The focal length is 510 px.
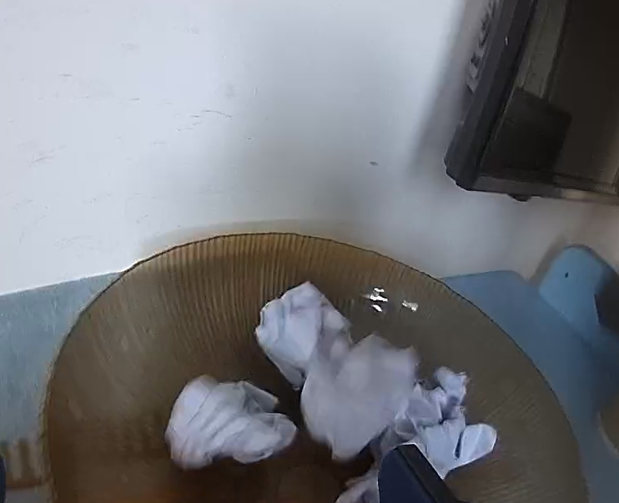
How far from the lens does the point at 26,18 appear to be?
0.188 m

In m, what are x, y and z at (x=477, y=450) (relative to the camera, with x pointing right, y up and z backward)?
(0.093, -0.099, -0.246)

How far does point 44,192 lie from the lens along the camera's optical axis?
24.0 cm

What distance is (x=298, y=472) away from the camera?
24.6cm

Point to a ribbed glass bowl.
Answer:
[127, 369]

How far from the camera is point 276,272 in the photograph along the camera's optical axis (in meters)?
0.315

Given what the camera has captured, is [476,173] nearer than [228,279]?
Yes

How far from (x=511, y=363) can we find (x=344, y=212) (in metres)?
0.156

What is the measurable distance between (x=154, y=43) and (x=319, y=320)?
0.556 ft

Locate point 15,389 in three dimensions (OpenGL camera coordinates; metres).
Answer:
(-0.159, -0.075, -0.240)

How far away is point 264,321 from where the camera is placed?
0.283 meters

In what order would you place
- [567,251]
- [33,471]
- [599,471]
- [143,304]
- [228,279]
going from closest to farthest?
[33,471], [143,304], [228,279], [599,471], [567,251]

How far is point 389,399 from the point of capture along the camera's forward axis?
23.7cm

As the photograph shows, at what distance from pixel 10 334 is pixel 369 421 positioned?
0.207 meters

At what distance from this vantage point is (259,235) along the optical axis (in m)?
0.306

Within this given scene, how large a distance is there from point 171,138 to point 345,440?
0.585 feet

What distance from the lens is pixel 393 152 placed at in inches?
14.02

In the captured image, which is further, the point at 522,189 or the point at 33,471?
the point at 522,189
